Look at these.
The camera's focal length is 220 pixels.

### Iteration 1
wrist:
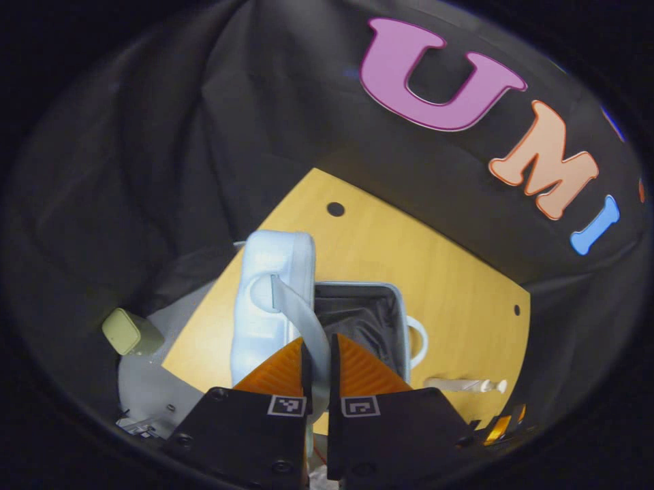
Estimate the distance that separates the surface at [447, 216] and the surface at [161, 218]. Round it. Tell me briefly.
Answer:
Approximately 97 cm.
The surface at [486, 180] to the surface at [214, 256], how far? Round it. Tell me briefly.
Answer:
119 cm or so.
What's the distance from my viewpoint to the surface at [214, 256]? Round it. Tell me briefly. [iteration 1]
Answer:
Depth: 104 cm.
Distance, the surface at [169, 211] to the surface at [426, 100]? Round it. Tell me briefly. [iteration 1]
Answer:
About 86 cm apart.

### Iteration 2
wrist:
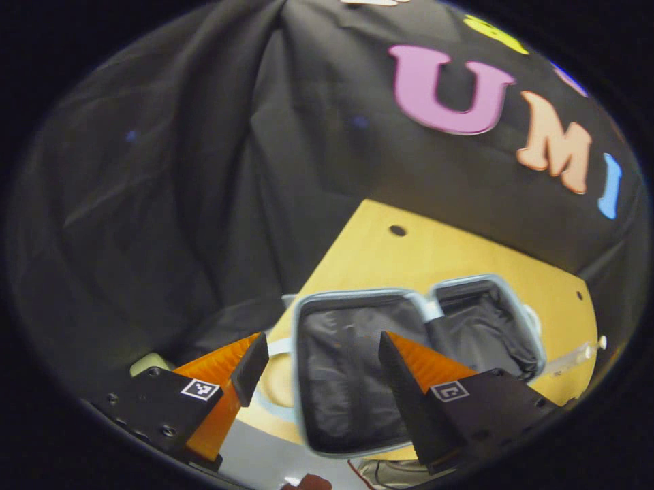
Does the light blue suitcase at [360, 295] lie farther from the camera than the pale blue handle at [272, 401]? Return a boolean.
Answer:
true
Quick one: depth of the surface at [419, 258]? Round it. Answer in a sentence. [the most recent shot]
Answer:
The depth is 51 cm.
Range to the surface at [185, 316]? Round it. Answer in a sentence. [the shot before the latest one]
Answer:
Its depth is about 95 cm.
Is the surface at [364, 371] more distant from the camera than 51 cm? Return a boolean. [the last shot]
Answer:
false
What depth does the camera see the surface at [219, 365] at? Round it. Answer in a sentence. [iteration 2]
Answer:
It's 9 cm away.
